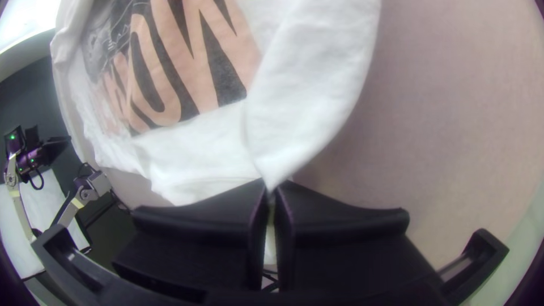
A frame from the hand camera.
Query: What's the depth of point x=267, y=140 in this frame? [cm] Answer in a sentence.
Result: Seen from the camera, point x=267, y=140 lies at a depth of 11.3 cm.
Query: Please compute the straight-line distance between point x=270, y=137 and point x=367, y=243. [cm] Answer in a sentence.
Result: A straight line from point x=270, y=137 to point x=367, y=243 would be 8.3 cm long.
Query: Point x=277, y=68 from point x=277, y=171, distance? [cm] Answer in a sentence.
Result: A string stretched from point x=277, y=68 to point x=277, y=171 would measure 5.5 cm.
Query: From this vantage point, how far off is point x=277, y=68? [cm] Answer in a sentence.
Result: The distance between the lens and point x=277, y=68 is 10.2 cm.
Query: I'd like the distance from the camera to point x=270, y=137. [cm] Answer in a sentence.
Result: From the lens, point x=270, y=137 is about 11.2 cm away.
